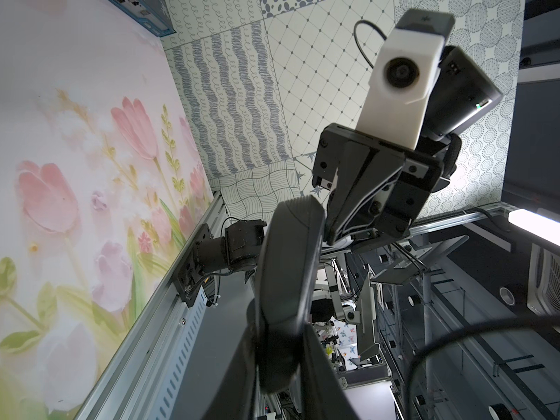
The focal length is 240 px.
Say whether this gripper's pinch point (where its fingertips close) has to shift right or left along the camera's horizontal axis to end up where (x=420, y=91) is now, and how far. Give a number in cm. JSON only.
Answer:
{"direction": "right", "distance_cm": 9.3}

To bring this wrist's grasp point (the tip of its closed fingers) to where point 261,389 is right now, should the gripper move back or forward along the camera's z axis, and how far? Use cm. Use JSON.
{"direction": "back", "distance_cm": 3.2}

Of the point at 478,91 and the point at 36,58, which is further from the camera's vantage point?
the point at 36,58

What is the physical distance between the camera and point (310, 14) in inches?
24.39

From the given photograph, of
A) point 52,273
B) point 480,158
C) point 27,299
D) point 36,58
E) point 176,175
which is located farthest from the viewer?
point 480,158

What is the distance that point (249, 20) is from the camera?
0.623m

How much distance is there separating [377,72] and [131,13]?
523mm

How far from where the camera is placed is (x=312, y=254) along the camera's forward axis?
0.096m

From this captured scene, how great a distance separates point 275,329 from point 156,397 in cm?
33.6

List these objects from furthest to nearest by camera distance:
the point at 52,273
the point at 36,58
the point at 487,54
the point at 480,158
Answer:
the point at 480,158, the point at 487,54, the point at 36,58, the point at 52,273

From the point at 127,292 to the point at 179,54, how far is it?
0.620 m

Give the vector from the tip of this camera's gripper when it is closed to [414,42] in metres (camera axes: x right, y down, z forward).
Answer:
(0.081, -0.142, 0.043)

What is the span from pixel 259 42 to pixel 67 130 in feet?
1.796

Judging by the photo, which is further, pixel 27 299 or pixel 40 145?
pixel 40 145

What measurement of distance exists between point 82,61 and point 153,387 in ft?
1.344

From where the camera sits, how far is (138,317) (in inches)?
12.33

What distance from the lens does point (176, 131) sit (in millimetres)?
553

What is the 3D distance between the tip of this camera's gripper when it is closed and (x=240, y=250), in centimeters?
35.4

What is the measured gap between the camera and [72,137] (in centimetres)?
26.7

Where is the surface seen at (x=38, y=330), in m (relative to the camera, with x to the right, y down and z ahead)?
(-0.201, 0.094, 0.197)

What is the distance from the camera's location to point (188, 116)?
2.329 ft

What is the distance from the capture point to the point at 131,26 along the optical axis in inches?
17.59

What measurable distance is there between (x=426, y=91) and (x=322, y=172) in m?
0.107

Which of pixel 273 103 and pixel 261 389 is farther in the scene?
pixel 273 103

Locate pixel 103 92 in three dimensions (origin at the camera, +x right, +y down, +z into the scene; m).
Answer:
(-0.253, -0.158, 0.333)

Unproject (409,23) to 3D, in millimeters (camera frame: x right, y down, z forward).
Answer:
(80, -107, 142)

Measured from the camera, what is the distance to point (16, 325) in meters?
0.184
